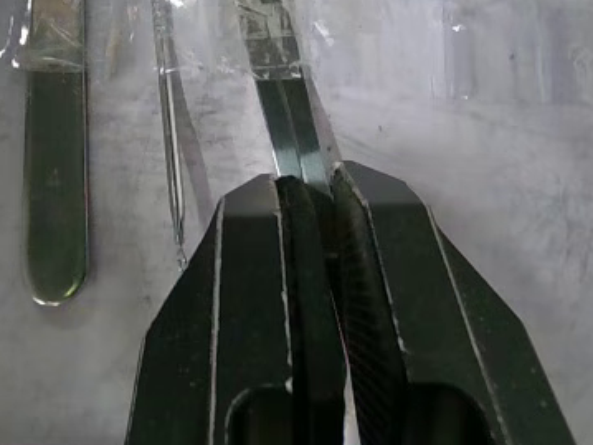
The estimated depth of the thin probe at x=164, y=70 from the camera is 11.6 centimeters.
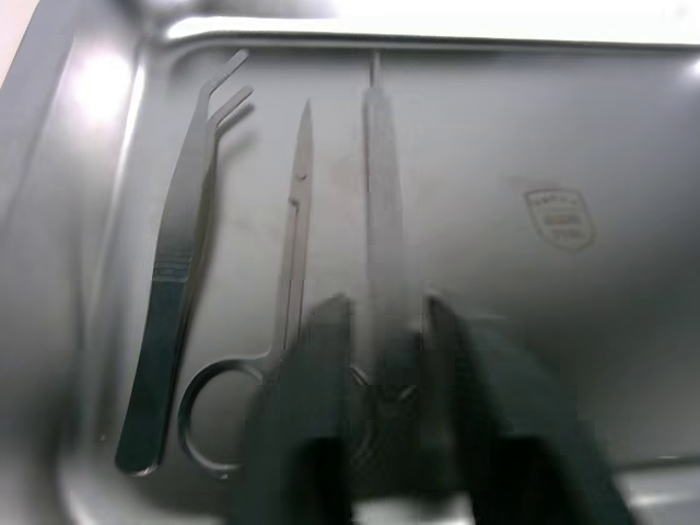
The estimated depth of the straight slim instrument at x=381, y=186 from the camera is 12.8 centimeters.
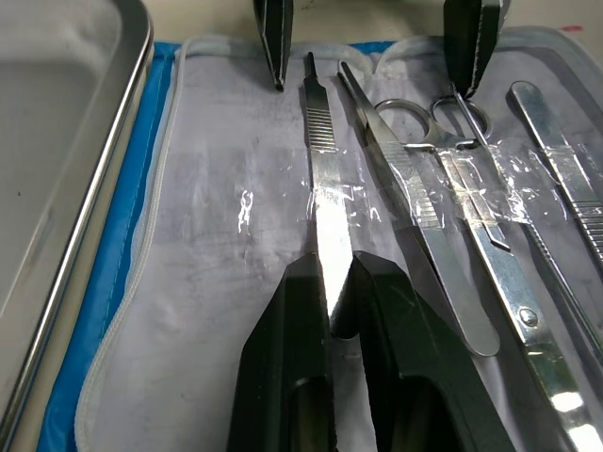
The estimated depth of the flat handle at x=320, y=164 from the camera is 12.7 centimeters.
